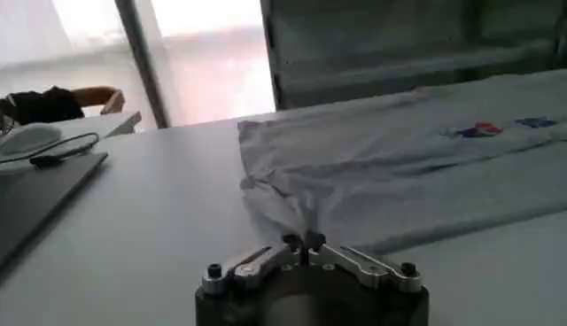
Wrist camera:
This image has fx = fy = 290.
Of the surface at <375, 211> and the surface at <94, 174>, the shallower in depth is the surface at <375, 211>.
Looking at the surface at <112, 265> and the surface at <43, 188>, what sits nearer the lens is the surface at <112, 265>.
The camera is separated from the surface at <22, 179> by 39 centimetres.
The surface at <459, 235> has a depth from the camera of 21 centimetres.
